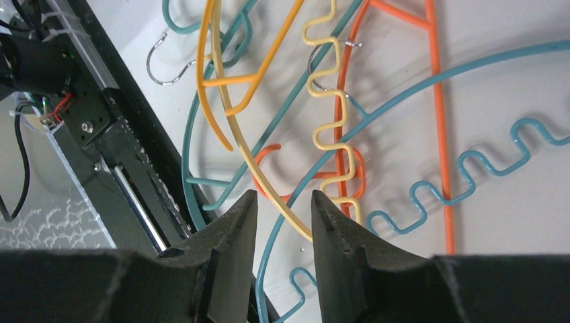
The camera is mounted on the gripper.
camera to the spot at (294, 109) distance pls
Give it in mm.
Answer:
300mm.
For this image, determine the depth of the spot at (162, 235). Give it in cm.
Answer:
37.2cm.
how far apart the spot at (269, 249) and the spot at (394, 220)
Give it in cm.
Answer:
12.8cm.
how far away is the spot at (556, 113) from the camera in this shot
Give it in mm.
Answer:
236mm.
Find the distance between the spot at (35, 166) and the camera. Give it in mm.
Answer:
420mm.
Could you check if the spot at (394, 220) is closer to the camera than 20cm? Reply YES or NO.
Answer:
NO.
